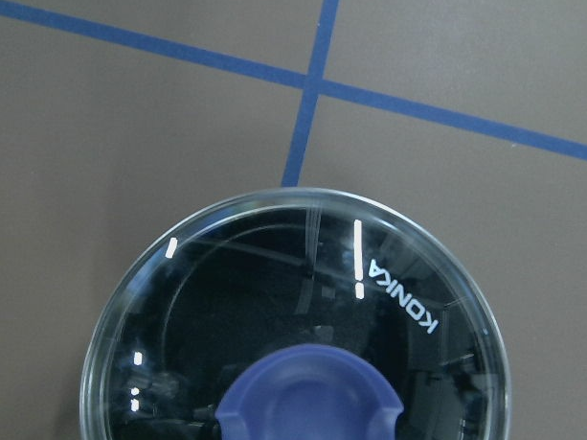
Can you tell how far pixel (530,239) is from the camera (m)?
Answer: About 0.286 m from the camera.
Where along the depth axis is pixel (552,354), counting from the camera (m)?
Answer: Looks like 0.284 m.
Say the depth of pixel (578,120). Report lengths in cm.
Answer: Its depth is about 29.2 cm.
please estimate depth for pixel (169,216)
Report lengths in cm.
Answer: The depth is 27.4 cm.
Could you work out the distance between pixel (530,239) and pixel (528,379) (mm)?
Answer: Somewhere around 89 mm.
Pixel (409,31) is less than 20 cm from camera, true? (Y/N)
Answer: N
